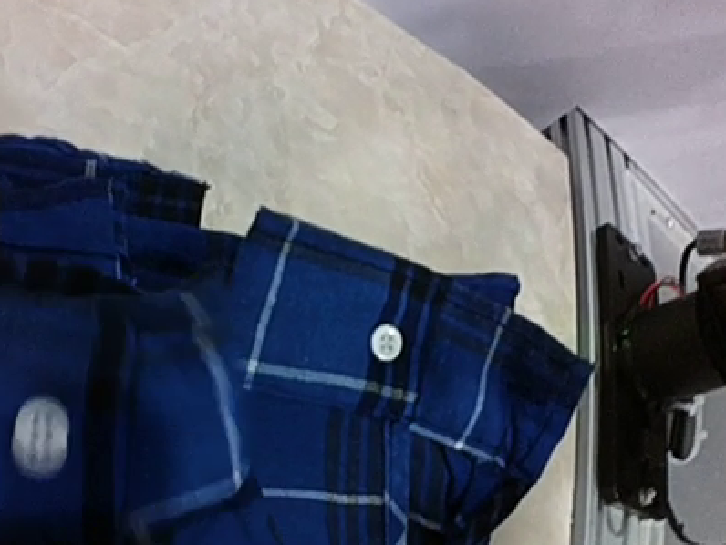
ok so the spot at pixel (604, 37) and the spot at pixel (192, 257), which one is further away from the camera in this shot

I'd go with the spot at pixel (604, 37).

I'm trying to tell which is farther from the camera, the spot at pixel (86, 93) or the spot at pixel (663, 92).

The spot at pixel (663, 92) is the farther one.

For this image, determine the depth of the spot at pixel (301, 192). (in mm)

269 mm.

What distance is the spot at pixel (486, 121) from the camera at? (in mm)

Looks like 386 mm.

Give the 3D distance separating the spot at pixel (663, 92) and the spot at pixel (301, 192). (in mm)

roughly 351 mm

